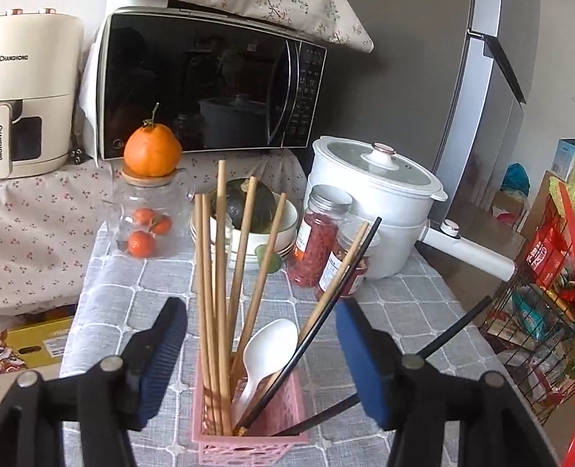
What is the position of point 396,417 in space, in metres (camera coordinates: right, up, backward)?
(0.030, -0.048, -0.066)

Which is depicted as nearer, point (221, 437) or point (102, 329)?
point (221, 437)

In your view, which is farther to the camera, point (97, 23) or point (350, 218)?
point (97, 23)

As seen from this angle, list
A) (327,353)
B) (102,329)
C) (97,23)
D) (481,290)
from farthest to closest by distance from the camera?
(481,290) > (97,23) > (327,353) > (102,329)

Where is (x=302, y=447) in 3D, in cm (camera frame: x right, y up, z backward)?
(2.0, -20.8, -24.0)

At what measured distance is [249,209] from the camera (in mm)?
183

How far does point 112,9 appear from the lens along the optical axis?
0.319 metres

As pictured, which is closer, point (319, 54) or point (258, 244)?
point (258, 244)

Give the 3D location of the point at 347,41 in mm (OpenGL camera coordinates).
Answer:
(134, 398, -530)

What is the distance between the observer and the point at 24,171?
35.9 cm

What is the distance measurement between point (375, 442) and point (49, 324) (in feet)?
1.935

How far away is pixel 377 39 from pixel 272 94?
14.08 inches

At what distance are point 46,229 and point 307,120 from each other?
57.9 cm

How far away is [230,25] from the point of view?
0.417 m

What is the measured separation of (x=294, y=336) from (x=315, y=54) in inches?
22.32

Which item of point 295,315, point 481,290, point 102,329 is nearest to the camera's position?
point 102,329

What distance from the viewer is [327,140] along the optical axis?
1.734 ft

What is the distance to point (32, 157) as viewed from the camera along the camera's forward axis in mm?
360

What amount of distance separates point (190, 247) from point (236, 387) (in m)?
0.299

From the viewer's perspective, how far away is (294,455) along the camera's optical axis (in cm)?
23.1

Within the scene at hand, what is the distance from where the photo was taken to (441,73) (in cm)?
54.9

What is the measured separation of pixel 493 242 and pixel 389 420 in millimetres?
2227

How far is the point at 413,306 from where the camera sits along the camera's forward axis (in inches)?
18.07
